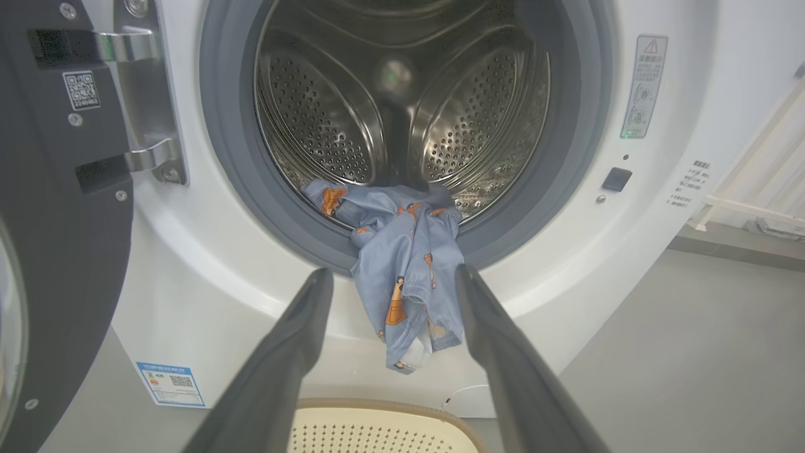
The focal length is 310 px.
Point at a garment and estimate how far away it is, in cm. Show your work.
Pixel: (404, 219)
Edges: (375, 188), (450, 346)
Size in pixels = √((450 − 375)² + (346 − 188)²) = 175 px
Physical size ≈ 19.4 cm
Depth = focal length × physical size / size in pixels = 310 × 19.4 / 175 = 34.4 cm
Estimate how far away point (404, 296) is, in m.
0.291
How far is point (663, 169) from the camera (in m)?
0.264
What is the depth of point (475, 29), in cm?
46.4
